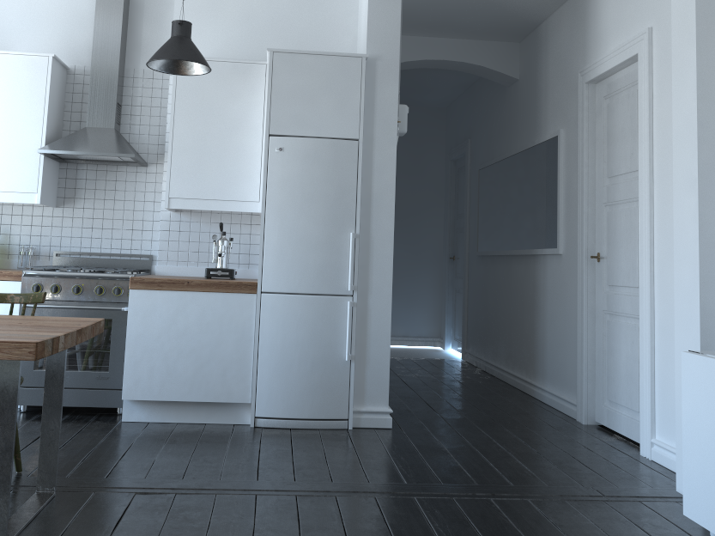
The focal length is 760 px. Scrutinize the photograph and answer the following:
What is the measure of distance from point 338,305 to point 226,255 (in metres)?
0.90

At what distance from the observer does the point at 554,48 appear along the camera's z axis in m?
5.94

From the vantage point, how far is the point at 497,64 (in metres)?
6.81

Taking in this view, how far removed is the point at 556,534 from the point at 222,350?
91.9 inches

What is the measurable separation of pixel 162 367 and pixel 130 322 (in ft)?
1.10

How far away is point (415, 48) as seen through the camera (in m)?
6.73

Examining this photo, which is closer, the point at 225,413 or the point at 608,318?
the point at 225,413

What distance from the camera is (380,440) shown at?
459cm

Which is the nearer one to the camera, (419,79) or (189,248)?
(189,248)

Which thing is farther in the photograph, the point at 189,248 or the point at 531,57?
the point at 531,57

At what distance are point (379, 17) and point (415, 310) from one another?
5.43 metres

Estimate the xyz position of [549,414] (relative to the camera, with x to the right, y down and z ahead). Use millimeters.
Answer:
(1372, 1034, 5614)

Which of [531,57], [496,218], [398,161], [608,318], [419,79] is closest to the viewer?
[608,318]

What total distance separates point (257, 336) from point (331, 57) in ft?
6.02

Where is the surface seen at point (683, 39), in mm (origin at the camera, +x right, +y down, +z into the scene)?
(1610, -1126, 3667)

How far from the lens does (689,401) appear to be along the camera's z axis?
299 cm

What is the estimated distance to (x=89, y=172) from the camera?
5436 mm

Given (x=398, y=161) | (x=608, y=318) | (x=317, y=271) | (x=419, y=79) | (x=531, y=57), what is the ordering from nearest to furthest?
1. (x=317, y=271)
2. (x=608, y=318)
3. (x=531, y=57)
4. (x=419, y=79)
5. (x=398, y=161)

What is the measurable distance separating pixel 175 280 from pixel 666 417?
115 inches

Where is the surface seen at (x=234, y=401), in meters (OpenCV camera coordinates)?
(-0.75, 0.81, 4.74)

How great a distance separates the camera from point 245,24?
17.7ft

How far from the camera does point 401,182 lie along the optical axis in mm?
9773

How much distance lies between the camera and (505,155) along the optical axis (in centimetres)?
714
